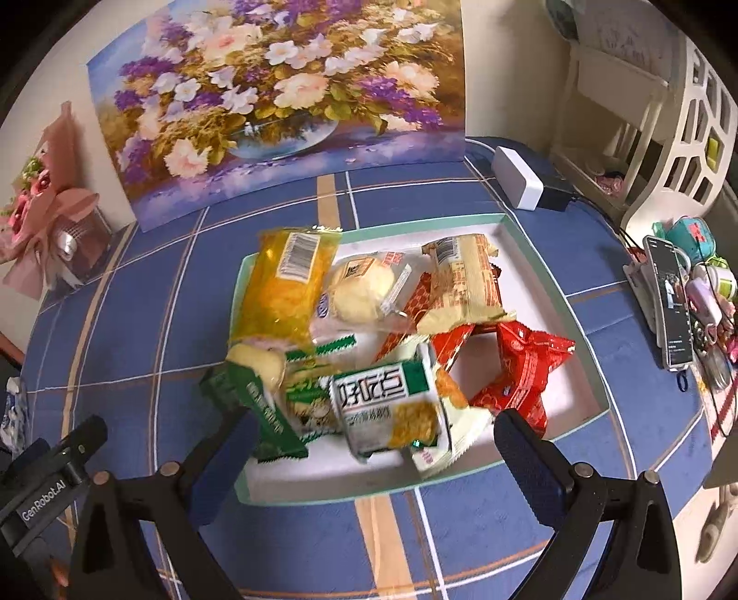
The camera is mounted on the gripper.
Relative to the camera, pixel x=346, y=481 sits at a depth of 184 millimeters.
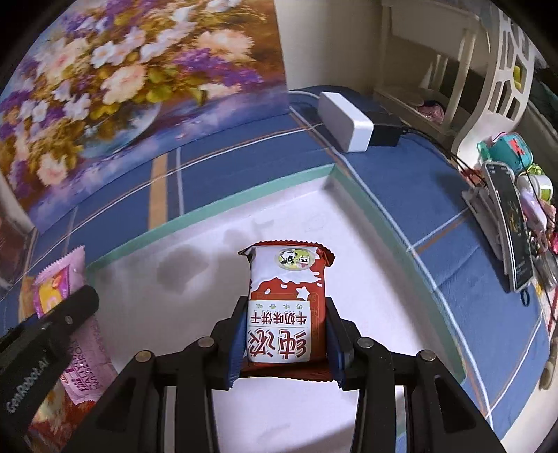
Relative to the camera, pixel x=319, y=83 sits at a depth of 375 millimeters.
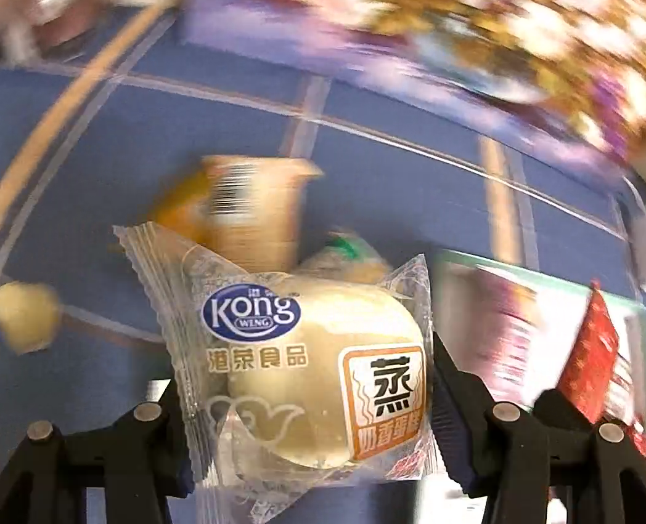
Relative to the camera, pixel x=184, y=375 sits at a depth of 90 millimeters.
